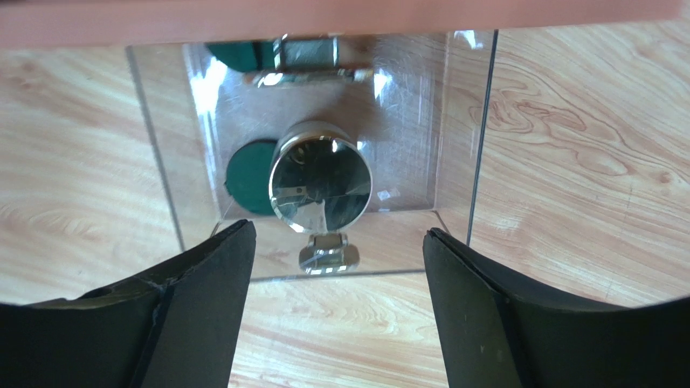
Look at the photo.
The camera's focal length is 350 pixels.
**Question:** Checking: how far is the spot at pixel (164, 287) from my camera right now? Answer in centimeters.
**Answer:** Maybe 8.0 cm.

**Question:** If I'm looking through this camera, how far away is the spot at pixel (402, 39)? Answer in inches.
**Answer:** 8.2 in.

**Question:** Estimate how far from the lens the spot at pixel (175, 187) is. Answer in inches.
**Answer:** The spot at pixel (175, 187) sits about 9.4 in away.

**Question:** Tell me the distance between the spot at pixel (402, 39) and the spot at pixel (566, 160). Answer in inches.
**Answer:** Roughly 5.7 in.

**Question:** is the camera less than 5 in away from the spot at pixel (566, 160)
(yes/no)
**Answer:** No

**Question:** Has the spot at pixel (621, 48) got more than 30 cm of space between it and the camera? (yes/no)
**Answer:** No

